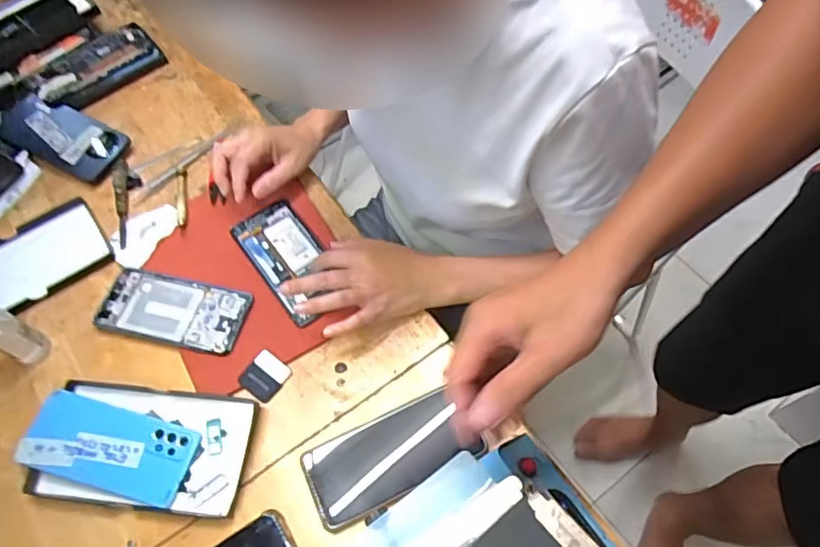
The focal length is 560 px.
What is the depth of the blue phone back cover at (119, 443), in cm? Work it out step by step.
Edge pixels: (31, 422), (187, 475)
True size ≈ 15.8 cm
Apparent size = sqrt((187 - 31)^2 + (475 - 422)^2) = 165 px
Distance = focal length * true size / apparent size = 560 * 15.8 / 165 = 53.6 cm
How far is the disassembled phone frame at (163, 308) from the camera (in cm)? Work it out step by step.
Edge pixels: (105, 298), (242, 327)
True size ≈ 15.2 cm
Apparent size = sqrt((242 - 105)^2 + (327 - 298)^2) = 140 px
Distance = focal length * true size / apparent size = 560 * 15.2 / 140 = 60.8 cm
